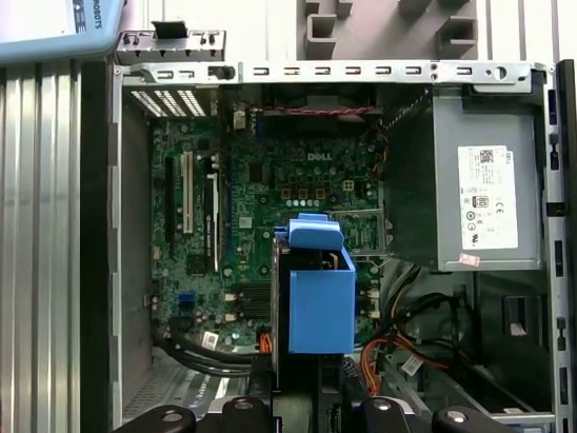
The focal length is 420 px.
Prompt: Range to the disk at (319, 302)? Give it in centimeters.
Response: 11.8 centimeters

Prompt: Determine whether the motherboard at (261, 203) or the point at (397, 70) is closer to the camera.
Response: The point at (397, 70)

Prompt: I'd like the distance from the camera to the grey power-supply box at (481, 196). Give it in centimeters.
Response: 31.4 centimeters

